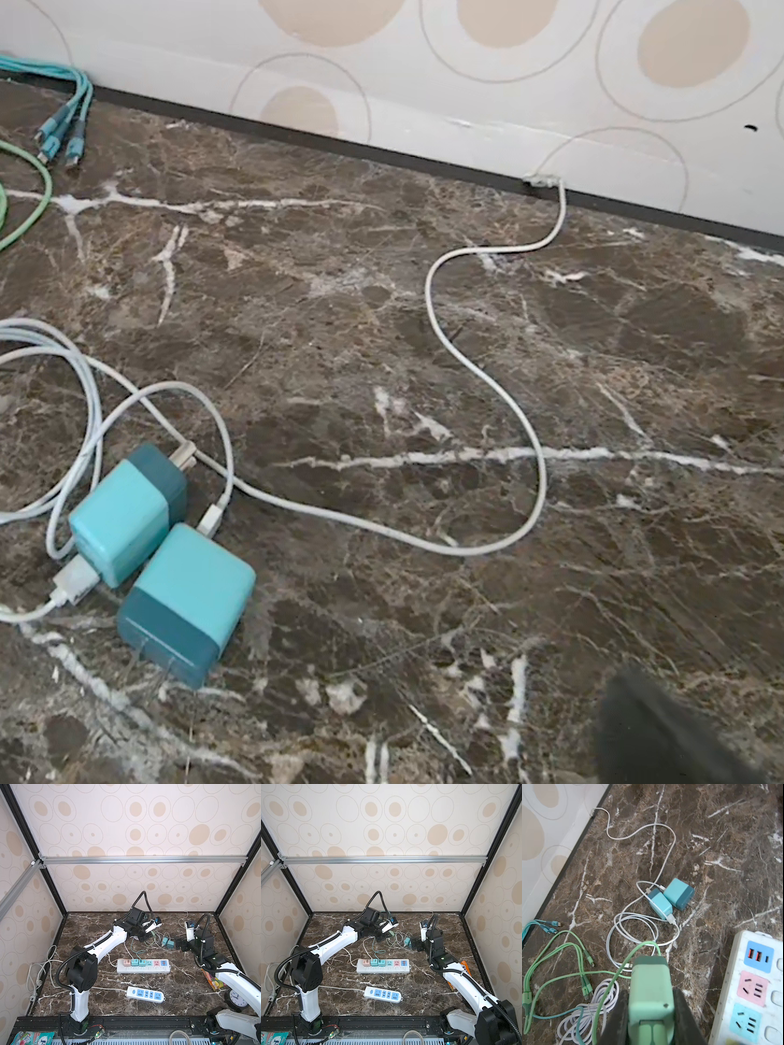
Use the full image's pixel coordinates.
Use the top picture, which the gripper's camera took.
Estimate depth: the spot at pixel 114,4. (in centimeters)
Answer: Approximately 45 centimeters
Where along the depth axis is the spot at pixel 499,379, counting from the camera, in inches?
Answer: Approximately 16 inches
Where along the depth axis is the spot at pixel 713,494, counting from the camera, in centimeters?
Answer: Approximately 41 centimeters
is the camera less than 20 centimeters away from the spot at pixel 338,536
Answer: No
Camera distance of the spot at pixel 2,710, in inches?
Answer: Approximately 11 inches
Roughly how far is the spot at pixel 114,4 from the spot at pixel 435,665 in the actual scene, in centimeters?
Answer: Approximately 43 centimeters
